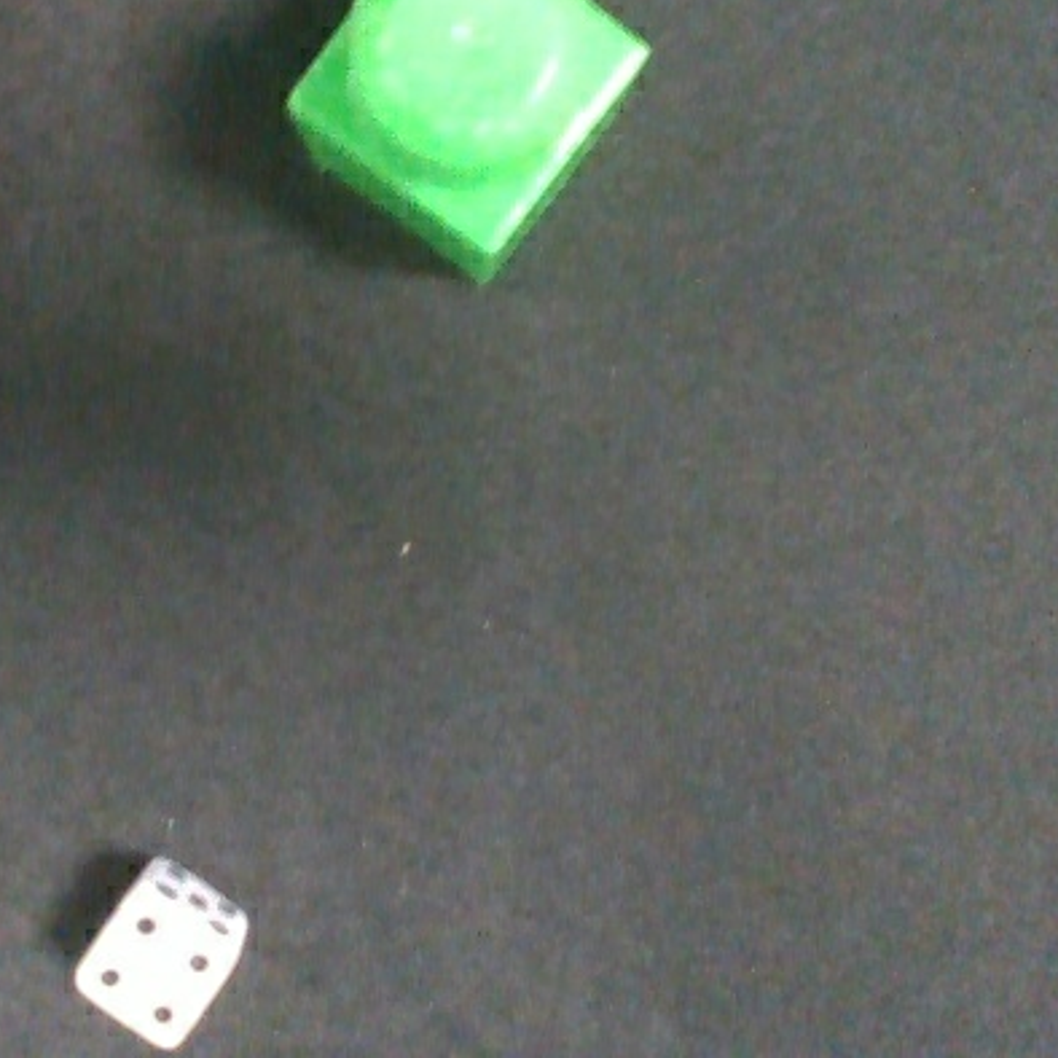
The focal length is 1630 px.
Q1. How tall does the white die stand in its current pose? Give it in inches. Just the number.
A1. 0.7

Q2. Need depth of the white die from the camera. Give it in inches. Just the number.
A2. 8.4

